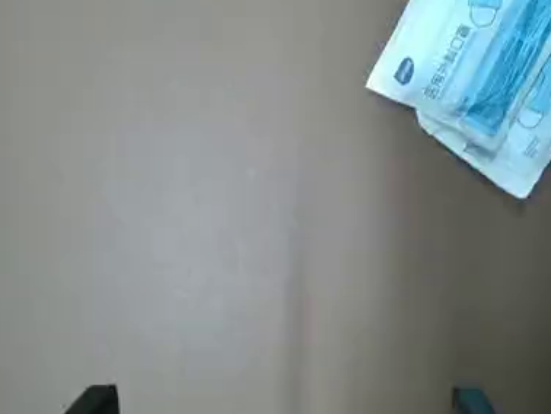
Q1. How far from the camera would you say the spot at (185, 413) is? Give it in cm.
A1. 65.7

Q2. Compute the depth of the spot located at (140, 145) in camera coordinates. Give it in cm.
A2. 59.9

Q3. So which is further, the spot at (481, 89) or the spot at (249, 397)?
A3. spot at (249, 397)

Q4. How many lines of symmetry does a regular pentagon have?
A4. A regular pentagon has five lines of symmetry.

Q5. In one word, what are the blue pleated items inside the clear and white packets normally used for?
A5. Protection

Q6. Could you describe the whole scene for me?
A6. The camera looks down on a mostly bare, brownish-grey surface with a soft patch of light on it. A couple of packets with blue contents lie in the top right corner, partly cut off by the edge of the picture. Two dark fingertips of the gripper poke in along the bottom edge, one on the left and one on the right.

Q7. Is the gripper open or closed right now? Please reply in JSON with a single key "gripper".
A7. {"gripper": "open"}

